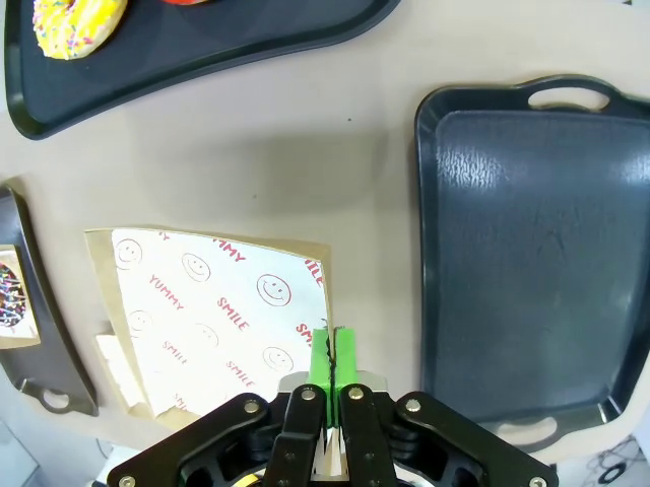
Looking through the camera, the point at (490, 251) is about 0.314m away.
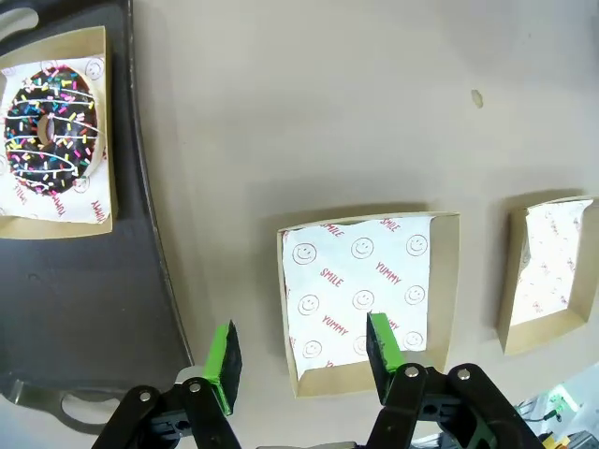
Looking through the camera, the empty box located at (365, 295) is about 0.267m away.
